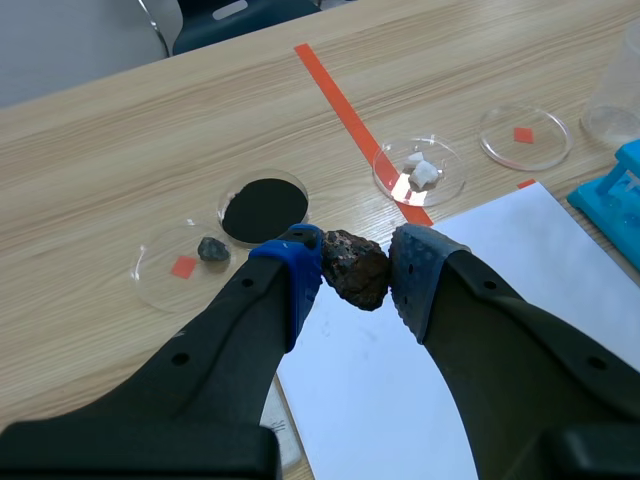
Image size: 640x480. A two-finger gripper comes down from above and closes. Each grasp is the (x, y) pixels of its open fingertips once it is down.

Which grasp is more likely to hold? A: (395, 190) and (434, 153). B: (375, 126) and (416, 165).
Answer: A

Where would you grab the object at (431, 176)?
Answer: [[396, 154], [438, 197]]

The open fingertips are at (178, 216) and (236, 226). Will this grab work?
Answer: No

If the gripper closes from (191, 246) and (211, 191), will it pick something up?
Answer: No

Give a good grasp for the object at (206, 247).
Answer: [[206, 276], [224, 237]]

